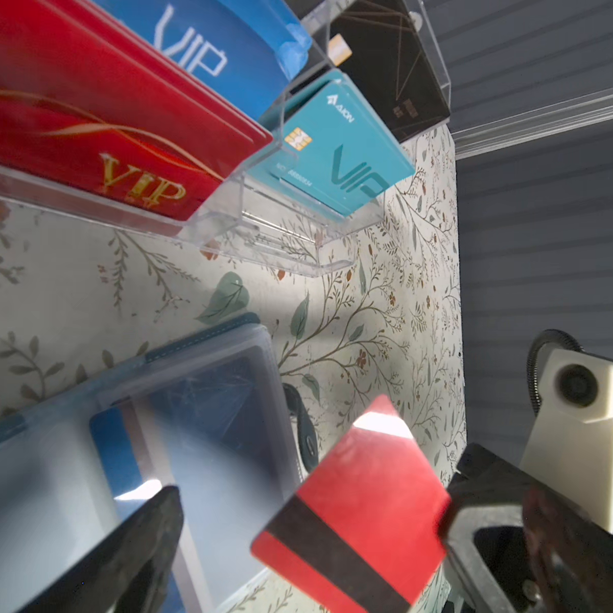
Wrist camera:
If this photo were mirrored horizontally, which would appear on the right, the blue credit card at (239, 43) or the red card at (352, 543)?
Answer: the blue credit card
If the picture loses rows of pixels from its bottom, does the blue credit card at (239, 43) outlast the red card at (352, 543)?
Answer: yes
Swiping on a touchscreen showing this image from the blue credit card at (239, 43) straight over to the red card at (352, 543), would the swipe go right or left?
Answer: right
